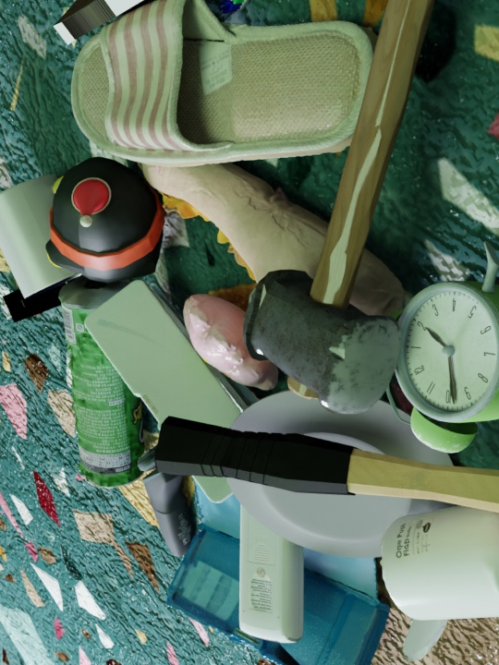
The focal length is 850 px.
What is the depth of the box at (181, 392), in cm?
74.8
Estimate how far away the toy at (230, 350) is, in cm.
68.5
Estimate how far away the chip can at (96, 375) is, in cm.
85.2
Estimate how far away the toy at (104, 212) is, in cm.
70.5
